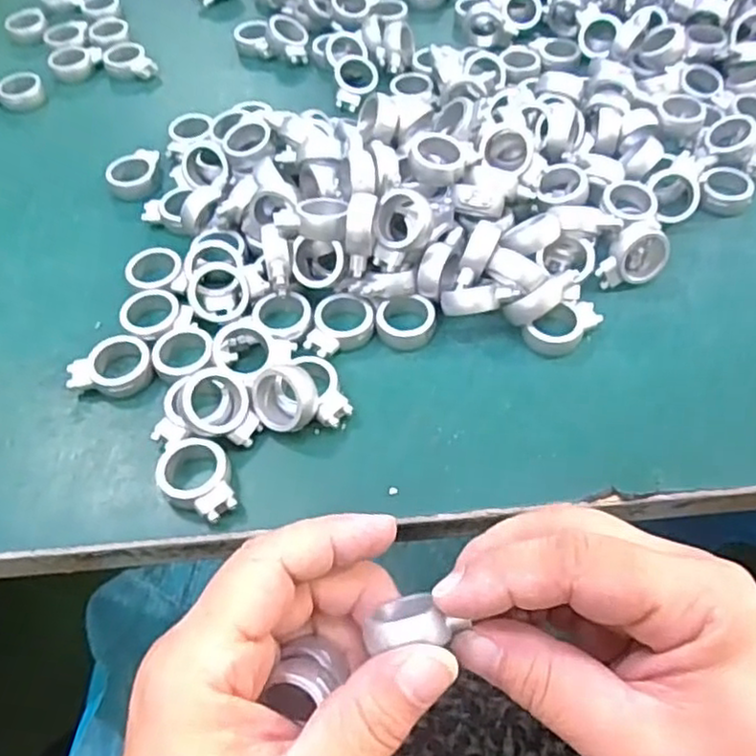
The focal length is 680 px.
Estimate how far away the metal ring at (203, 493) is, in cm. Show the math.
Edges: (207, 439), (207, 521)
Physical size ≈ 3.1 cm
Size in pixels = 521 - 439 = 82 px
Depth = focal length · physical size / size in pixels = 680 · 3.1 / 82 = 25.7 cm
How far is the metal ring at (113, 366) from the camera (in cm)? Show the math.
Edges: (66, 369), (153, 369)
Physical size ≈ 3.6 cm
Size in pixels = 153 - 66 = 87 px
Depth = focal length · physical size / size in pixels = 680 · 3.6 / 87 = 28.1 cm
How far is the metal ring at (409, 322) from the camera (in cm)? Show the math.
Edges: (375, 322), (436, 322)
Physical size ≈ 2.7 cm
Size in pixels = 436 - 375 = 61 px
Depth = focal length · physical size / size in pixels = 680 · 2.7 / 61 = 30.1 cm
